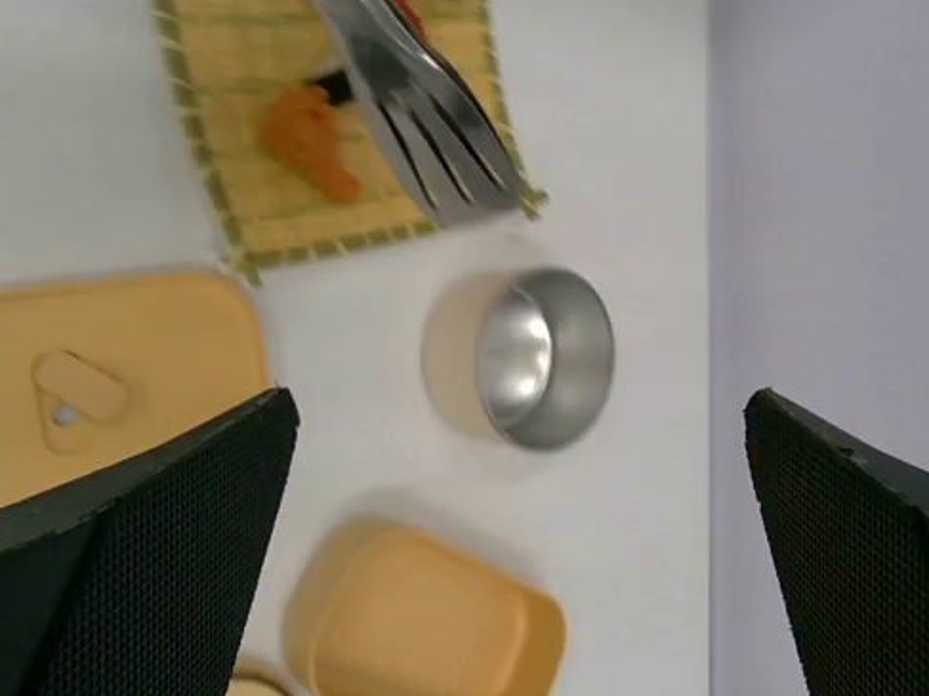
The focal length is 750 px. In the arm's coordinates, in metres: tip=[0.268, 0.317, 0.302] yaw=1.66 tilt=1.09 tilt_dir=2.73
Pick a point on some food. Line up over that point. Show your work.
Food: pixel (298, 134)
Where the gripper would land: (113, 344)
Gap right in the image ~ 0.073 m
Gap up in the image ~ 0.106 m
Image right, in the arm's axes = (cos(yaw), sin(yaw)) = (cos(1.66), sin(1.66)) = (-0.089, 0.996)
Image up, in the arm's axes = (-sin(yaw), cos(yaw)) = (-0.996, -0.089)
Move = gap right * image right + gap up * image up = 0.073 * (-0.089, 0.996) + 0.106 * (-0.996, -0.089) = (-0.112, 0.063) m
Goal = tip + move = (0.268, 0.317) + (-0.112, 0.063) = (0.156, 0.380) m
Length of the move = sqrt((-0.112)**2 + 0.063**2) = 0.129 m
Lined up already (within 0.02 m)? 0.129 >= 0.02, so no
